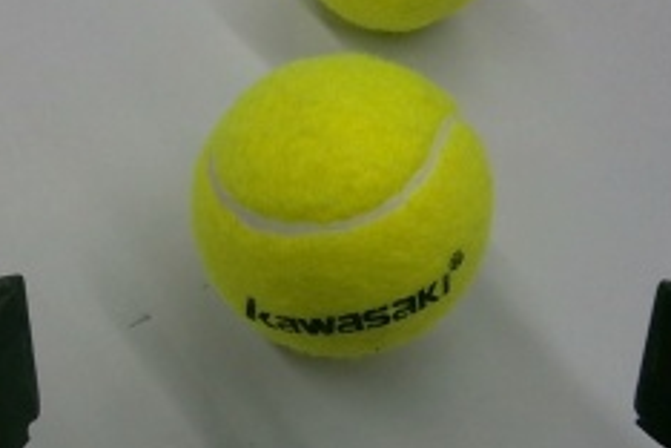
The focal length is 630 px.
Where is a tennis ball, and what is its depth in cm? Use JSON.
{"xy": [339, 193], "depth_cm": 11.0}
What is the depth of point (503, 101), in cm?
20.7
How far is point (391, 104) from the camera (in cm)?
11.5
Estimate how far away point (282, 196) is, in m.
0.113
